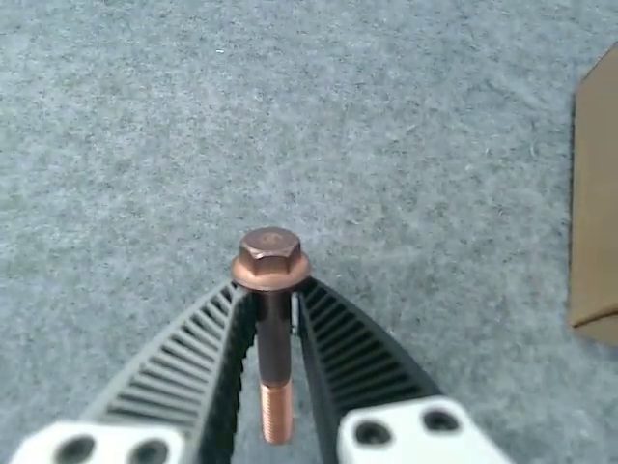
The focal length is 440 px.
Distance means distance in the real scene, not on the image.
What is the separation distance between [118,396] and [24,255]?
15.1cm

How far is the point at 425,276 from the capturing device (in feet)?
0.697

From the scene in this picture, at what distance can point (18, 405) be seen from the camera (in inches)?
6.89

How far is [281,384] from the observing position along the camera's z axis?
0.140 m

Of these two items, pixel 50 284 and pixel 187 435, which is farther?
pixel 50 284

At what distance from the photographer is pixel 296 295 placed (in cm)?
12.0

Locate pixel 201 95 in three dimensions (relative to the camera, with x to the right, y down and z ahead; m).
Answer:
(-0.055, -0.076, 0.245)

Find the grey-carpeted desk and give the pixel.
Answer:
(291, 116)

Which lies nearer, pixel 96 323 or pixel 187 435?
pixel 187 435

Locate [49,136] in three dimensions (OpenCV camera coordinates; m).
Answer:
(-0.129, -0.049, 0.227)

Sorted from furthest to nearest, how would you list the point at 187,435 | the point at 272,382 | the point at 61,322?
the point at 61,322
the point at 272,382
the point at 187,435

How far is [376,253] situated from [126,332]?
120 millimetres

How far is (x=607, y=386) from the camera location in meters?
0.200

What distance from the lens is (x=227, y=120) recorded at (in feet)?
0.788

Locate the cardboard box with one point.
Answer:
[594, 203]

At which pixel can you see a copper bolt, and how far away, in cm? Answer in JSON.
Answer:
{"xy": [272, 333], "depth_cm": 12.6}

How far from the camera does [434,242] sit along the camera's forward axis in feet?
0.723

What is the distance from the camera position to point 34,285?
0.644 ft

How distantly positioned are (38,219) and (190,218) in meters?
0.071

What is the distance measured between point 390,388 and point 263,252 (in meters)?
0.049
